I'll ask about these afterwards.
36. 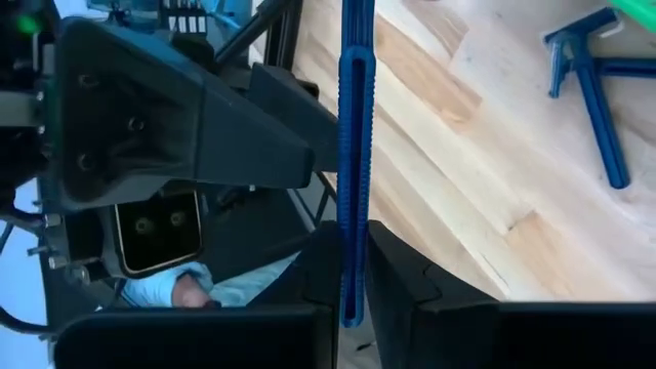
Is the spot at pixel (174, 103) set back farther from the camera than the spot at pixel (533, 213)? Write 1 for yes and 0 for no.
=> 0
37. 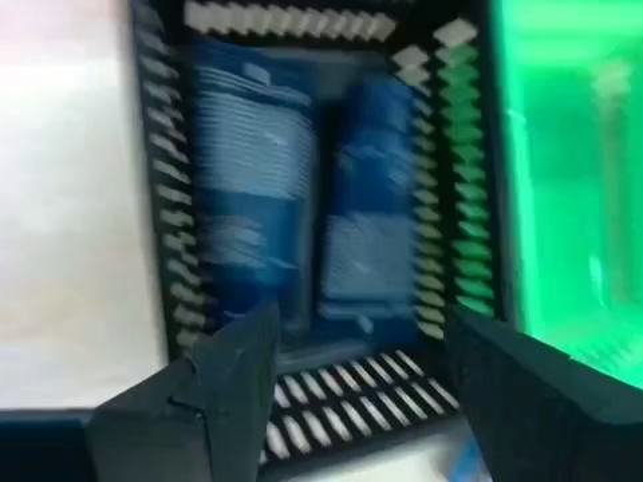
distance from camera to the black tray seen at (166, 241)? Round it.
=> Roughly 11 cm
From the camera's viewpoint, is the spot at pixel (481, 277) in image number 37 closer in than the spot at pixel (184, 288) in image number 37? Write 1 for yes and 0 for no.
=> 0
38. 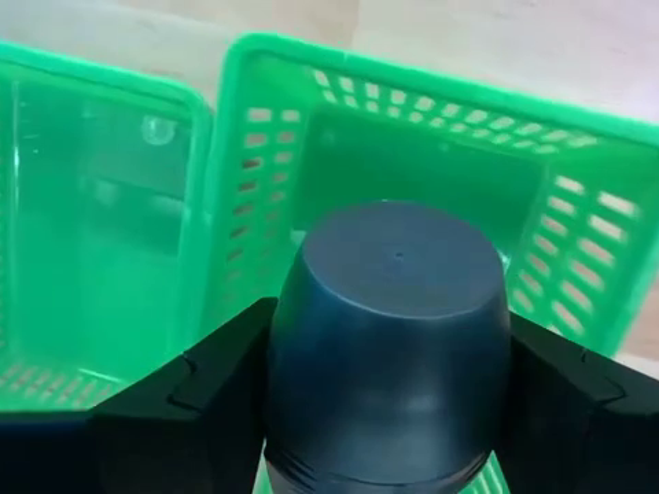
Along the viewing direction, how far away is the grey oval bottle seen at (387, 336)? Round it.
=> Roughly 7 cm
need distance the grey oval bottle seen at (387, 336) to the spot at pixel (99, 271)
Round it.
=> Roughly 16 cm
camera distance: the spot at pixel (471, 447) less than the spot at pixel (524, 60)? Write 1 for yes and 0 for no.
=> 1
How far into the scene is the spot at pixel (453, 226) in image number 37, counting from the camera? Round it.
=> Roughly 16 cm
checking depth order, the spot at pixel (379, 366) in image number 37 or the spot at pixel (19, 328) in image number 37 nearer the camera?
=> The spot at pixel (19, 328) in image number 37
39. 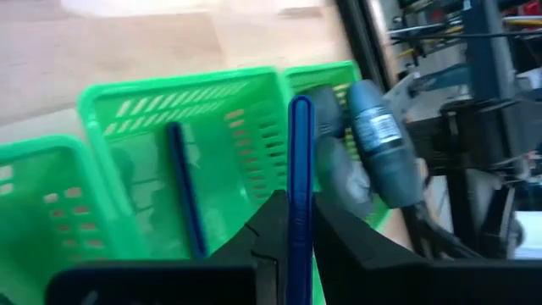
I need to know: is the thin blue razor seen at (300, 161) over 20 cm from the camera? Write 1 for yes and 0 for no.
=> 0
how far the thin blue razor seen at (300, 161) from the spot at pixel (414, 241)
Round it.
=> Roughly 44 cm
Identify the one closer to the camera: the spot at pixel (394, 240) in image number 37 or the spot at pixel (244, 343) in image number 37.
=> The spot at pixel (244, 343) in image number 37
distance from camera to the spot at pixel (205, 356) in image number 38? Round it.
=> Roughly 7 cm
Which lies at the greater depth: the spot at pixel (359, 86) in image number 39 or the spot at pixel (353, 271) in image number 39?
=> The spot at pixel (359, 86) in image number 39
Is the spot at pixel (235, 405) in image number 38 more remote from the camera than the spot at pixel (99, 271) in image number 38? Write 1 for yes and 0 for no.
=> 0
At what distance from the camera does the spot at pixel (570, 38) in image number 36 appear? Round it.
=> Roughly 22 cm
